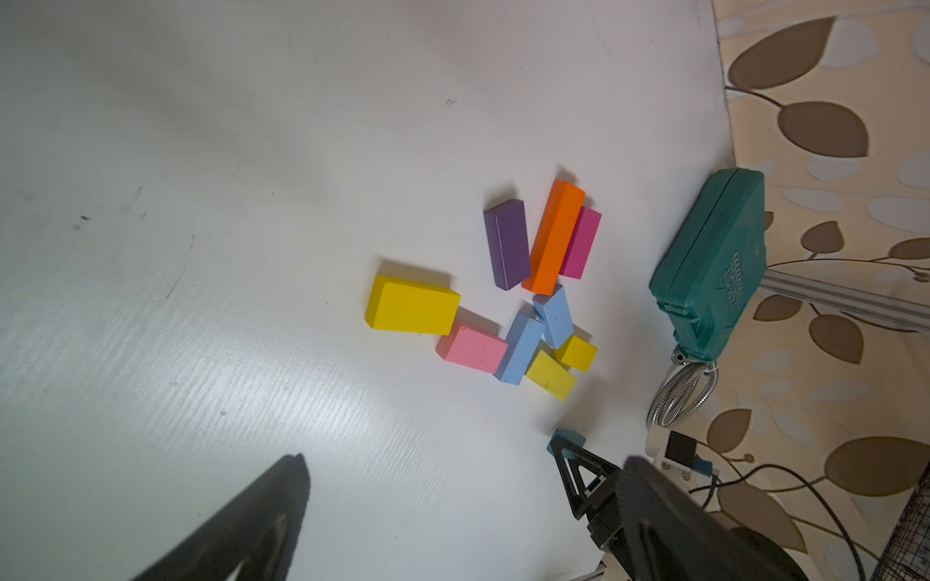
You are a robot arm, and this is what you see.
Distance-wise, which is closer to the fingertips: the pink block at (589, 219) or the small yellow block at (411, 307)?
The small yellow block is closer.
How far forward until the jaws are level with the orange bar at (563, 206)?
That'd be 204 mm.
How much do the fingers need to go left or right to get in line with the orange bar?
Estimate: 82 mm right.
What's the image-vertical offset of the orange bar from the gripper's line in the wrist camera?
Moving 24 mm up aligns it.
